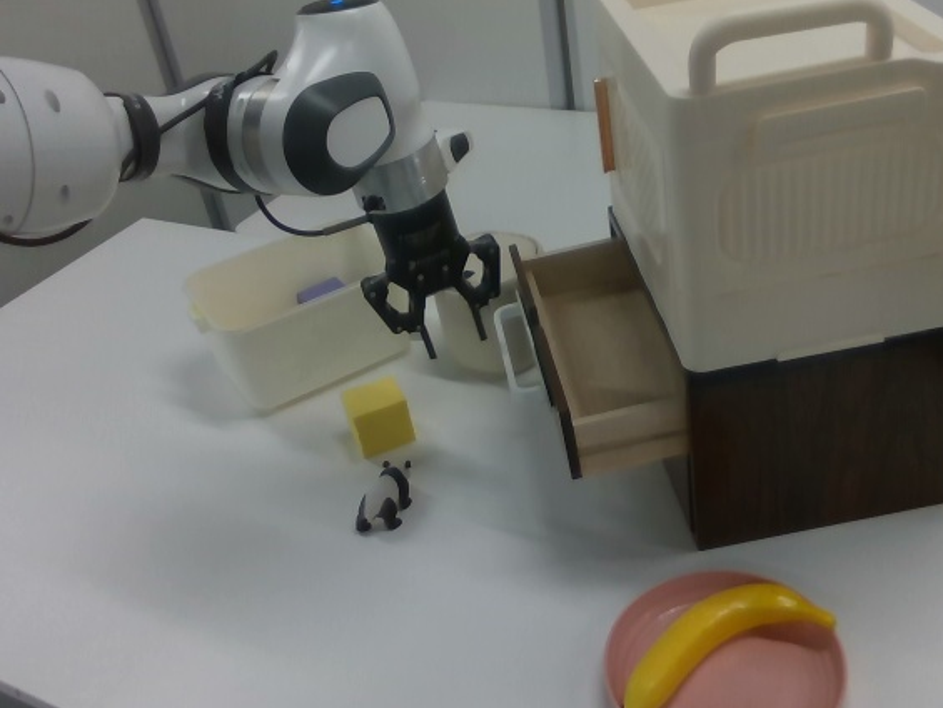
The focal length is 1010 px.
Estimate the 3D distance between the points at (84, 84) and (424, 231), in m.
0.352
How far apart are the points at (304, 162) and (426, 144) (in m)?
0.141
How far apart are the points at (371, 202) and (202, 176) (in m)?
0.142
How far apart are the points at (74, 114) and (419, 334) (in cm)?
45.5
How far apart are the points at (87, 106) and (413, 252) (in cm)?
36.0
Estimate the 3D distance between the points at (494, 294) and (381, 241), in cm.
13.0
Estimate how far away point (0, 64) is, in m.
0.590
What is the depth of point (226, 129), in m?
0.801
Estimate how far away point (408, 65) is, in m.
0.857
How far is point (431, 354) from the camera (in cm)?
101.9
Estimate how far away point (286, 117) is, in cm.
76.8
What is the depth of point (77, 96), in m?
0.610
